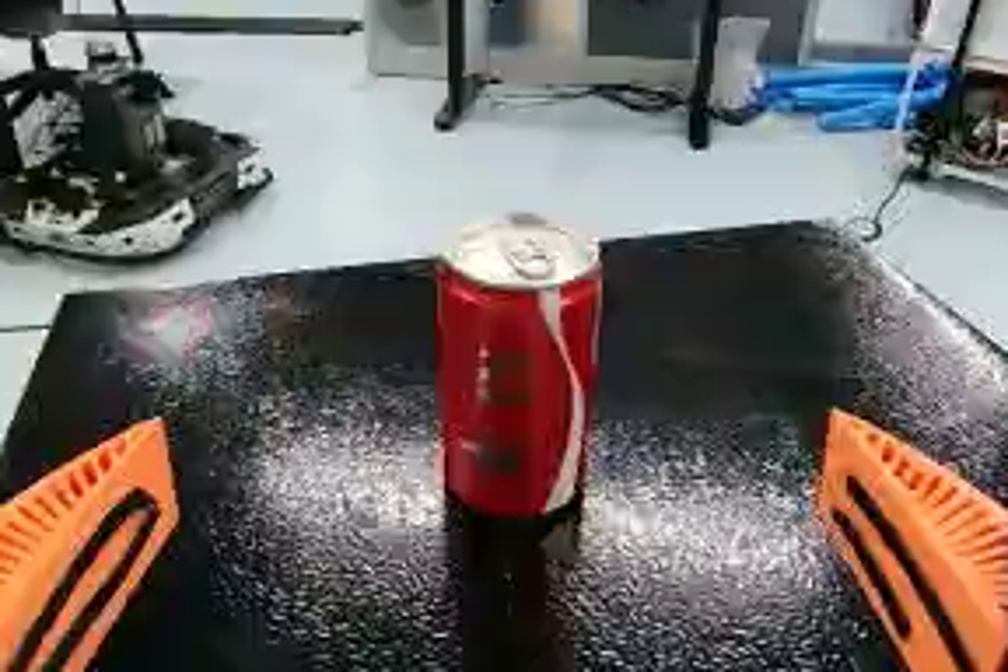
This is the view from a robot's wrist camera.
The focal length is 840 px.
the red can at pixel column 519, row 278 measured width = 5.3 centimetres.
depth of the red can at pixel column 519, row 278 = 27.2 centimetres.
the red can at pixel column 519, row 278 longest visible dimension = 11.2 centimetres.
